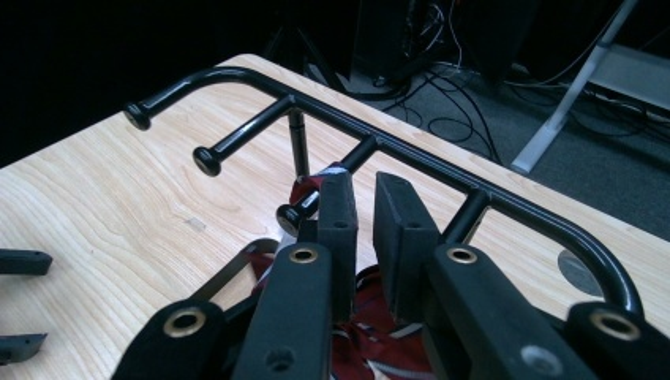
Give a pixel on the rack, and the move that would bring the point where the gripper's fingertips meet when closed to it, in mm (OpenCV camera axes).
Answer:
[427, 163], offset (25, -16, 13)

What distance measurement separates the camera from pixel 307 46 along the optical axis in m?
1.431

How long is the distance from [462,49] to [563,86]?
19.53 inches

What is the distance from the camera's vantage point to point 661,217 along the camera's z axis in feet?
3.888

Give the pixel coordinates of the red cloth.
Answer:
(372, 333)

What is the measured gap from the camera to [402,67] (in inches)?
63.47

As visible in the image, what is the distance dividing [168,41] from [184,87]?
986 mm

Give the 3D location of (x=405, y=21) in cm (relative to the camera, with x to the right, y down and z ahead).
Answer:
(28.8, -68.2, 138.7)

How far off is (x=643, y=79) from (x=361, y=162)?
1.537 metres

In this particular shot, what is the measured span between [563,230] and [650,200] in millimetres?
1560

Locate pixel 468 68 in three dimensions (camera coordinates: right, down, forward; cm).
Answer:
(69.0, -62.1, 176.1)

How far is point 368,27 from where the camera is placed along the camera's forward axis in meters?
1.430

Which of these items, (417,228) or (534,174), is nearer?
(417,228)

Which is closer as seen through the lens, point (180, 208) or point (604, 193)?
point (180, 208)

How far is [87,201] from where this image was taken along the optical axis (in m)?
0.355

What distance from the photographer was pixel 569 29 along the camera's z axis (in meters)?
1.490

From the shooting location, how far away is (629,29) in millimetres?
1335

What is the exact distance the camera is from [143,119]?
0.146 meters

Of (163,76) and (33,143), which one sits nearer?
(33,143)
